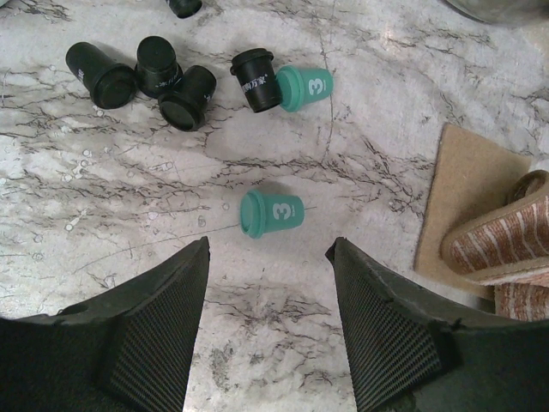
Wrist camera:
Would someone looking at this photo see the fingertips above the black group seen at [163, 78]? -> no
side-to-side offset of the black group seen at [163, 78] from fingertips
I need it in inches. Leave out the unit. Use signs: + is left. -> 3
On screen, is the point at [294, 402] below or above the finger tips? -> below
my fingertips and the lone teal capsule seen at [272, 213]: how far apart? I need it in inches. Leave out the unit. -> 4
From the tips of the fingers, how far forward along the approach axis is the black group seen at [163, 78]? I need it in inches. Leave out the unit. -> 5
